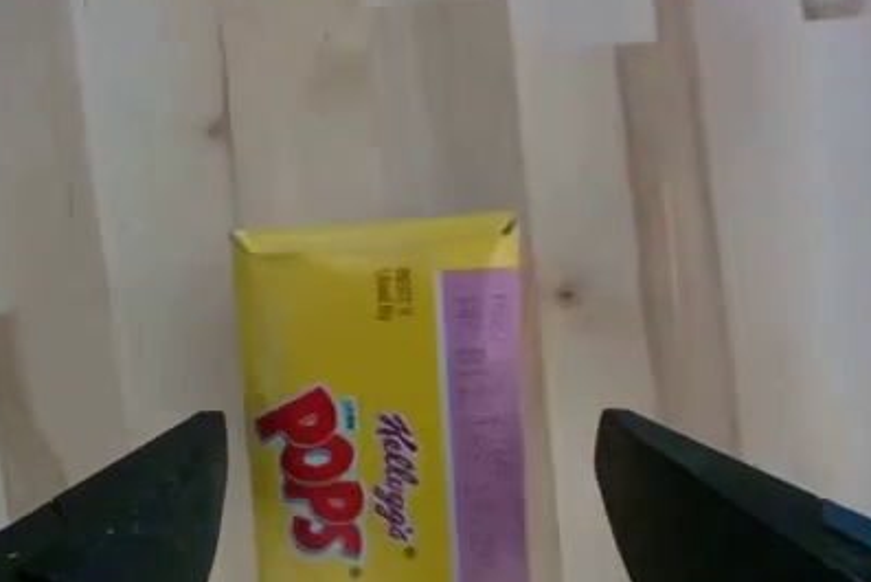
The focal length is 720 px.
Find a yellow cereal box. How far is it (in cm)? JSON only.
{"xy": [378, 301], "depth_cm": 9.9}
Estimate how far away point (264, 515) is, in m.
0.10
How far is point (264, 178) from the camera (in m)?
0.22
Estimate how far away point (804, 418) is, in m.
0.22
